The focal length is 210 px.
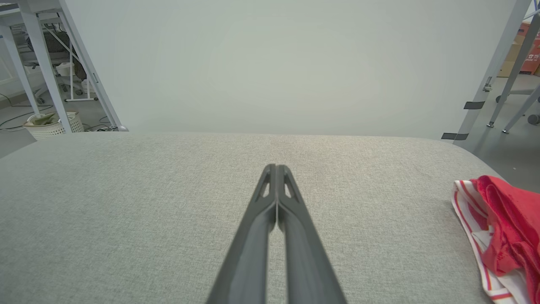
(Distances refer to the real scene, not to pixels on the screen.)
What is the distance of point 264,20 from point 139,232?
1.734ft

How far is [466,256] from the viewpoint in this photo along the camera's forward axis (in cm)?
21.2

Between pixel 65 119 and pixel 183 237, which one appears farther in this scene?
pixel 65 119

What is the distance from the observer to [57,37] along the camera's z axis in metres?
1.916

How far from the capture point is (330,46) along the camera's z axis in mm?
521

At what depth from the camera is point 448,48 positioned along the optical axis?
1.528 feet

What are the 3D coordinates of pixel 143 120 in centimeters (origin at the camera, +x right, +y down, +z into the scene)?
(-49.6, -11.9, 80.7)

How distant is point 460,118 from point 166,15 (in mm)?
857

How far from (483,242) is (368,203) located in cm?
12.6

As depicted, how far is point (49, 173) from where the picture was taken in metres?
0.372

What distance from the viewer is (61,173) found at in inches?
14.48

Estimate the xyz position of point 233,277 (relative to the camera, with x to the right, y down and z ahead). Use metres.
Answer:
(-0.009, 0.034, 0.054)

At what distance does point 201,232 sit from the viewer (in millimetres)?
248

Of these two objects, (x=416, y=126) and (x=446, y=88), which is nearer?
(x=446, y=88)

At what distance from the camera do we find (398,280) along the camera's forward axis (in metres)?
0.196

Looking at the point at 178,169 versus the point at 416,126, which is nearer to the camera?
the point at 178,169

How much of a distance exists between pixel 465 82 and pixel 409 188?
409 millimetres

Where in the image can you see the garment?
(502,228)
